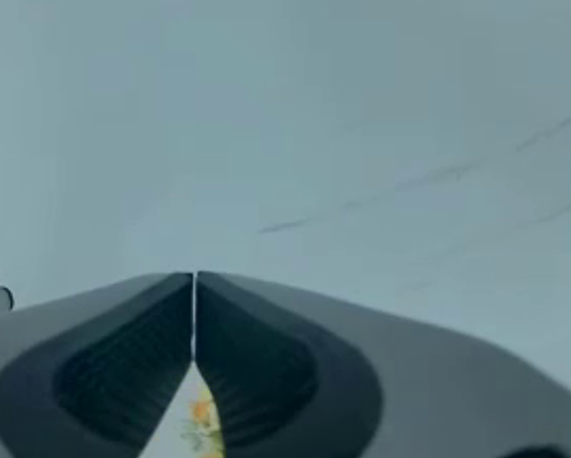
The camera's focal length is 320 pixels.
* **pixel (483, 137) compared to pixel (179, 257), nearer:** Pixel (483, 137)
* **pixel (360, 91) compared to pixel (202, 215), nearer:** Pixel (360, 91)
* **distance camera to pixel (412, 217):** 17.1 inches
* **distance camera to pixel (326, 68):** 16.6 inches
